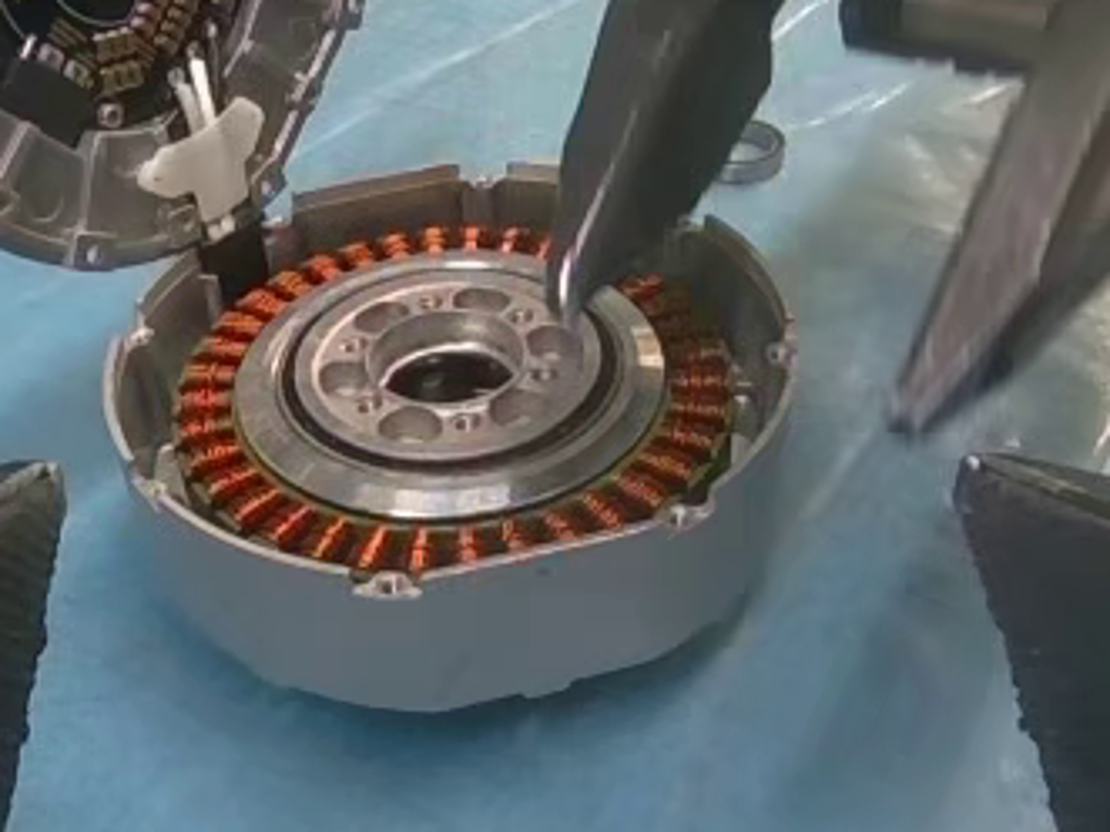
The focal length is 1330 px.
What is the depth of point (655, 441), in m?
0.17
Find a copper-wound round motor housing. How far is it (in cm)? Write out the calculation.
Pixel: (394, 538)
Opposite edges: (131, 483), (788, 389)
Span in pixels = sqrt((788 - 131)^2 + (483 - 389)^2) = 664 px
Actual span ≈ 8.4 cm
Distance from the camera = focal length * actual span / span in pixels = 1330 * 8.4 / 664 = 16.8 cm
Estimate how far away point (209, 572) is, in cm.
15.7
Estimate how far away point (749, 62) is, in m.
0.17
